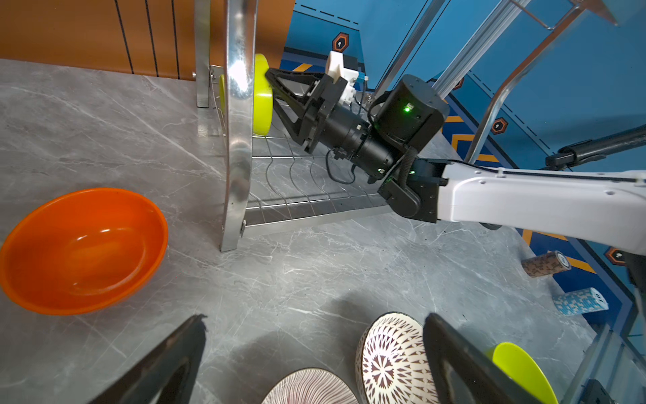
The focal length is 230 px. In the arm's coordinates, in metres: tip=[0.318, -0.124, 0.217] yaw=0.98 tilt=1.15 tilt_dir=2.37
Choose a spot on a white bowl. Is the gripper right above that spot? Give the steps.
White bowl: pixel (393, 371)
Spot straight below the gripper: (246, 360)
Error right in the picture: about 0.181 m
Error up in the picture: about -0.009 m
Picture right, in the arm's axes = (cos(yaw), sin(yaw)) = (cos(0.98), sin(0.98)) = (0.557, 0.830)
Picture up, in the arm's axes = (-sin(yaw), cos(yaw)) = (-0.830, 0.557)
Move = error right * picture right + error up * picture up = 0.181 * (0.557, 0.830) + (-0.009) * (-0.830, 0.557) = (0.108, 0.145) m
New position = tip + move = (0.318, -0.124) + (0.108, 0.145) = (0.426, 0.021) m
Distance to move = sqrt(0.108^2 + 0.145^2) = 0.181 m
Lined up (within 0.02 m)? 0.181 >= 0.02, so no
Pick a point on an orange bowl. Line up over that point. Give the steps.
Orange bowl: pixel (81, 253)
Spot straight below the gripper: (246, 360)
Error right in the picture: about -0.174 m
Error up in the picture: about 0.076 m
Picture right, in the arm's axes = (cos(yaw), sin(yaw)) = (cos(0.98), sin(0.98)) = (0.557, 0.830)
Picture up, in the arm's axes = (-sin(yaw), cos(yaw)) = (-0.830, 0.557)
Move = error right * picture right + error up * picture up = -0.174 * (0.557, 0.830) + 0.076 * (-0.830, 0.557) = (-0.160, -0.102) m
New position = tip + move = (0.318, -0.124) + (-0.160, -0.102) = (0.158, -0.226) m
Distance to move = sqrt((-0.160)^2 + (-0.102)^2) = 0.190 m
Lined up already (within 0.02 m)? 0.190 >= 0.02, so no
